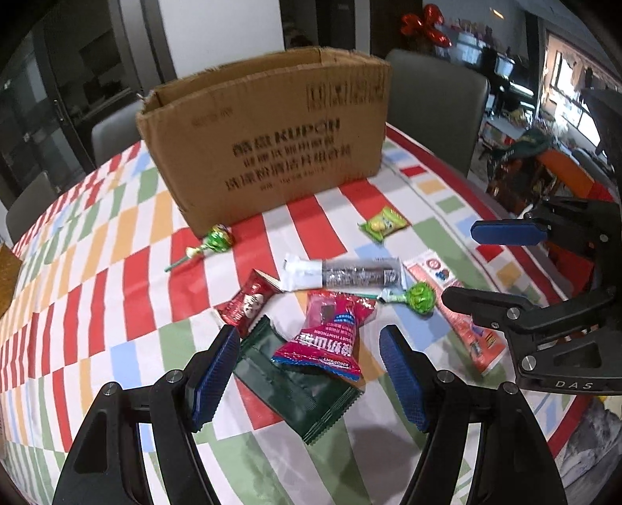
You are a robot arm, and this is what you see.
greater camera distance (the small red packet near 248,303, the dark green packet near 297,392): The small red packet
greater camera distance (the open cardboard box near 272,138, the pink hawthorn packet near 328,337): The open cardboard box
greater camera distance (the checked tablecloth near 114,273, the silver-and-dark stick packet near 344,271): The checked tablecloth
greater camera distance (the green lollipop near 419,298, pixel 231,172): Pixel 231,172
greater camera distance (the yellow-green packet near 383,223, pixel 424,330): The yellow-green packet near 383,223
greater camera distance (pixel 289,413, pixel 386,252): Pixel 386,252
